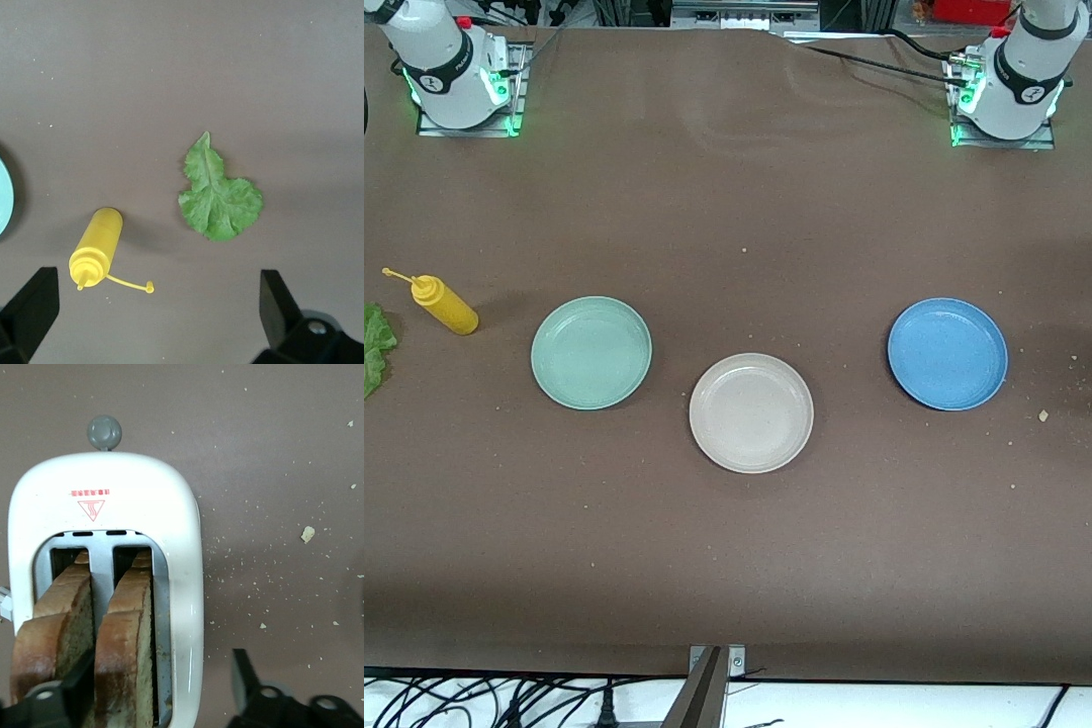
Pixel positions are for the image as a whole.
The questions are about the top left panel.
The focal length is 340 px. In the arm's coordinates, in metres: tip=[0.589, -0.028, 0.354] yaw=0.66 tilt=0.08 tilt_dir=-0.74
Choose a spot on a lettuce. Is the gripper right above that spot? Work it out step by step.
Lettuce: at (217, 199)
Where the gripper would land: (172, 146)
Offset right in the picture ≈ 0.067 m
Offset up in the picture ≈ -0.080 m
Picture right, in the arm's axes = (cos(yaw), sin(yaw)) = (cos(0.66), sin(0.66)) = (0.790, 0.613)
Picture up, in the arm's axes = (-sin(yaw), cos(yaw)) = (-0.613, 0.790)
Move = offset right × picture right + offset up × picture up = 0.067 × (0.790, 0.613) + (-0.080) × (-0.613, 0.790) = (0.102, -0.022) m
New position = tip + move = (0.589, -0.028) + (0.102, -0.022) = (0.691, -0.050) m
Length of the move = √(0.102² + (-0.022)²) = 0.104 m
Lined up (within 0.02 m)? 0.104 ≥ 0.02, so no
